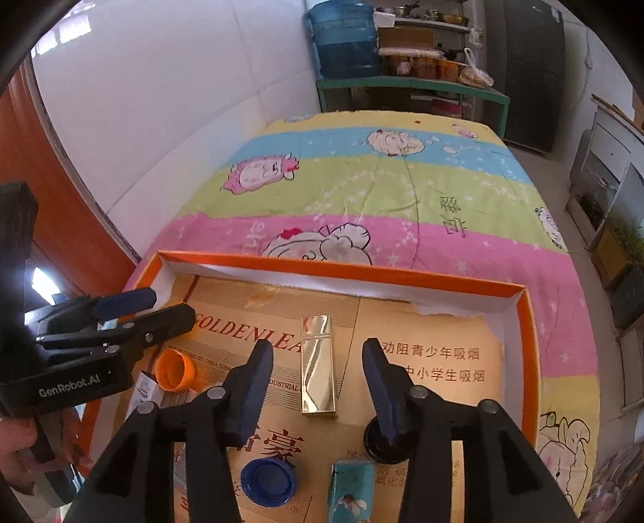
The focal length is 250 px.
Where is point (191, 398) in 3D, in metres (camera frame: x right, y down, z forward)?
(-0.089, 0.081, 0.141)

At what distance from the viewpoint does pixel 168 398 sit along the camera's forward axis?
0.141 metres

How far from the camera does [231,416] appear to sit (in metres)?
0.069

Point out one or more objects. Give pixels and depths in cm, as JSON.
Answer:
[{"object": "orange tray", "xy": [527, 322], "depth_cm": 10.8}, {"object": "gold lighter", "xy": [318, 364], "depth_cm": 13.0}]

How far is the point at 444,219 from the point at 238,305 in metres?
0.197

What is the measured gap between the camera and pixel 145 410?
2.39 inches

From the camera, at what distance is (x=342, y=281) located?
162mm

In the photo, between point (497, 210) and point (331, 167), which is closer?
point (497, 210)

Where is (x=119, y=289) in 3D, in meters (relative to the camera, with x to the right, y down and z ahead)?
(-0.251, 0.010, 0.234)

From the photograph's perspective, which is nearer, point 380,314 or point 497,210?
point 380,314

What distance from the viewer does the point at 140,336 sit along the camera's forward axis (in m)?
0.104

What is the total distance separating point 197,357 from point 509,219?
0.314 m

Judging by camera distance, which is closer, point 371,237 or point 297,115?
point 371,237

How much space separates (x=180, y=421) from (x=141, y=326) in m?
0.069

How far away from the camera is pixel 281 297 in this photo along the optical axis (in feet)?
0.593

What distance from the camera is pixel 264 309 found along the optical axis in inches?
6.98

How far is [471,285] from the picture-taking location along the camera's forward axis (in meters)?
0.132

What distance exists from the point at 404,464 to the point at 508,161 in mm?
411
